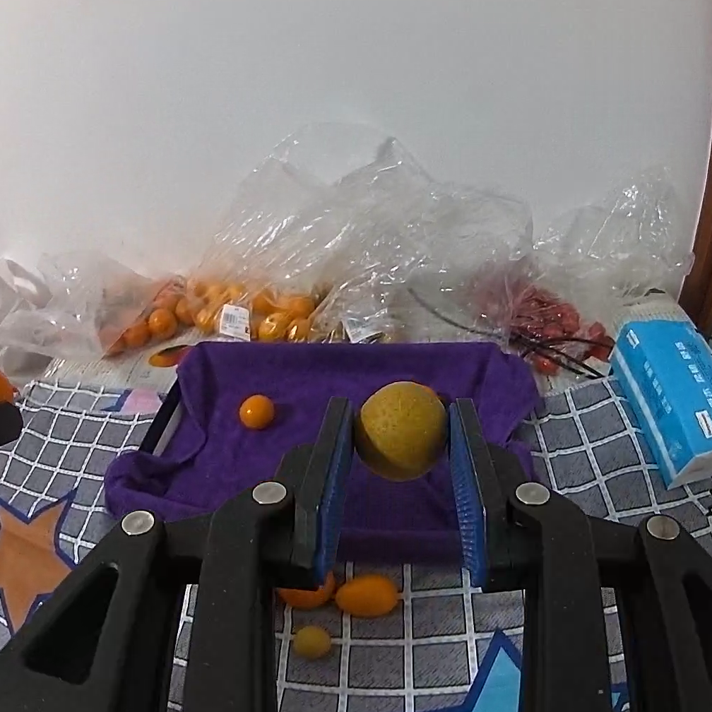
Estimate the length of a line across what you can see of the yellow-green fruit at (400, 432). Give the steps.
Physical size ~ 2.7 cm
Endpoints: (400, 381), (400, 481)
Size in pixels = 481 - 381 = 100 px
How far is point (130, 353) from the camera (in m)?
0.492
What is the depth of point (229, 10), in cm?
39.3
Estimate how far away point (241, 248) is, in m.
0.484
